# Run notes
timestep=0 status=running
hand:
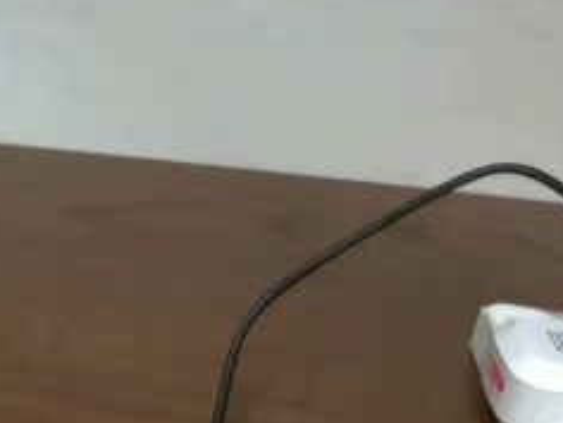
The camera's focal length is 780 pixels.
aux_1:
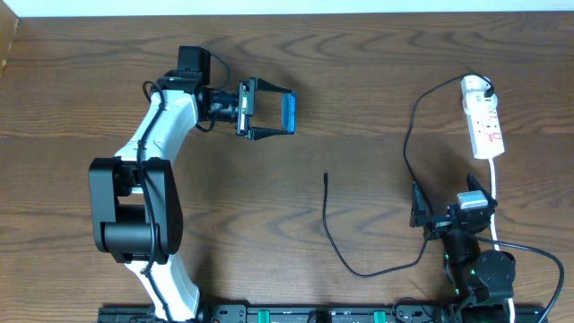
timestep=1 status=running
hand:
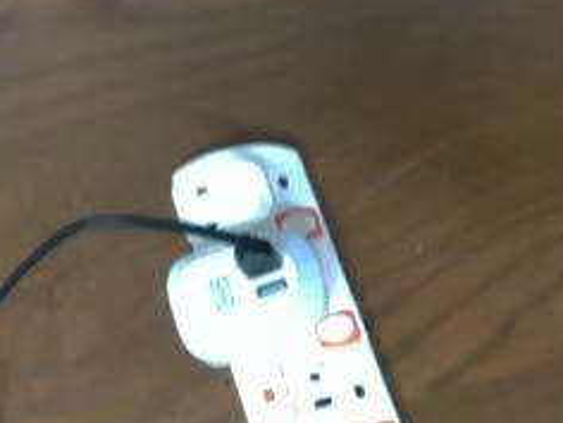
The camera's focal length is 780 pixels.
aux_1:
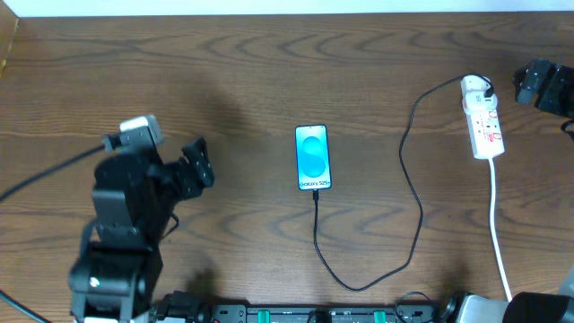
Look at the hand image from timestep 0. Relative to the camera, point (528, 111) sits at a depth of 23.9 inches.
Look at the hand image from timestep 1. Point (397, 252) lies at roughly 15.9 inches from the camera.
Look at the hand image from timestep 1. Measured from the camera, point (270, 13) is 17.9 inches away.
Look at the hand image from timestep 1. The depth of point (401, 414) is 14.7 inches.
